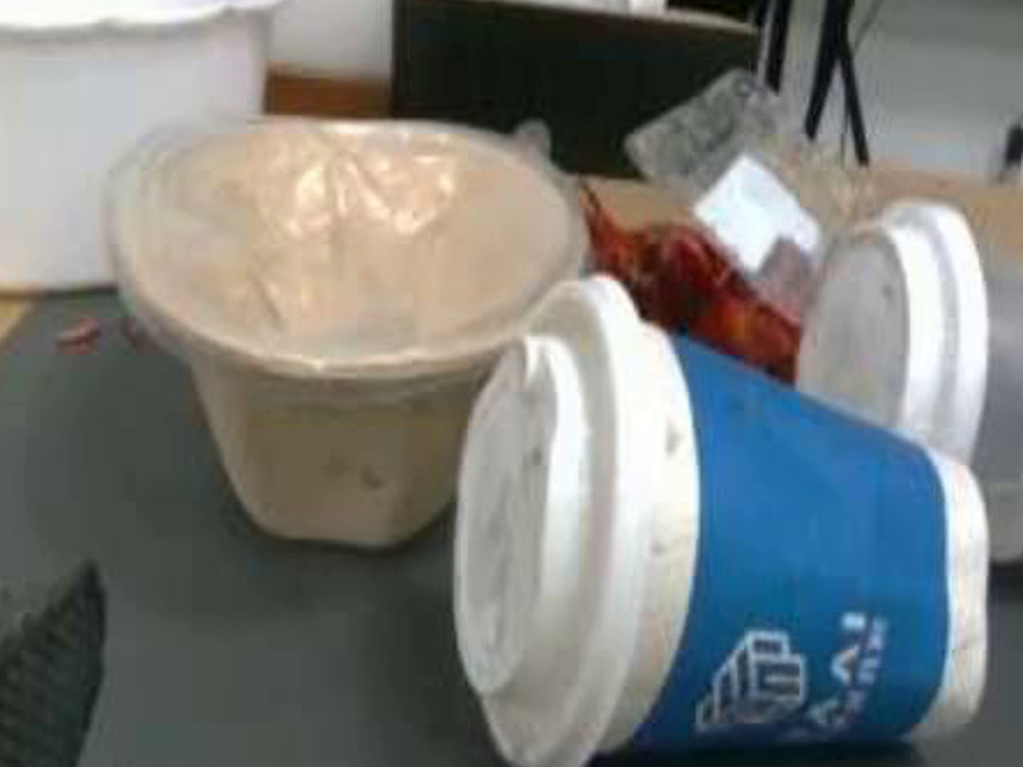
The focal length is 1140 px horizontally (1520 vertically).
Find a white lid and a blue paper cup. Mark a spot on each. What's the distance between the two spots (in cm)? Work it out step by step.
White lid: at (895, 346), depth ≈ 32.8 cm
Blue paper cup: at (701, 565), depth ≈ 23.6 cm
Difference in the image plane ≈ 8.7 cm
Depth difference = 32.8 - 23.6 = 9.2 cm
Straight-line distance = sqrt(difference in the image plane^2 + depth difference^2) = sqrt(8.7^2 + 9.2^2) = 12.7 cm
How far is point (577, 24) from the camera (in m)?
0.68
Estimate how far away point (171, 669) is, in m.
0.29
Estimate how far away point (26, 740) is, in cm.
10.4
